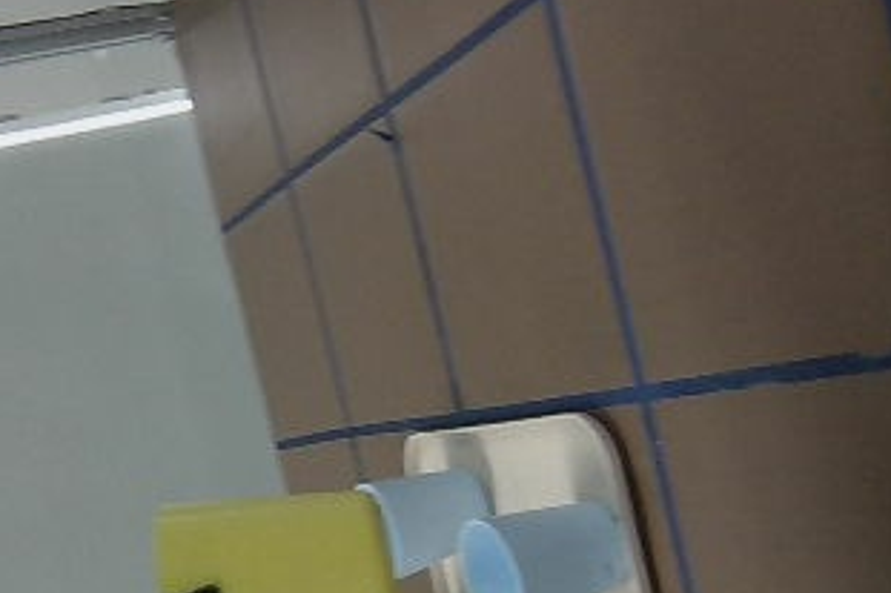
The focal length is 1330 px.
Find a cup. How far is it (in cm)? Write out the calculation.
Location: (537, 565)
Edges: (466, 582), (627, 555)
Apparent size = √((627 − 466)² + (582 − 555)²) = 163 px
Real size ≈ 10.2 cm
Depth = focal length × real size ÷ apparent size = 1330 × 10.2 ÷ 163 = 83.2 cm
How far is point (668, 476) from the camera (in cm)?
76.2
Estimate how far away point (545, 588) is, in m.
0.787
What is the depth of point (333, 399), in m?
1.235
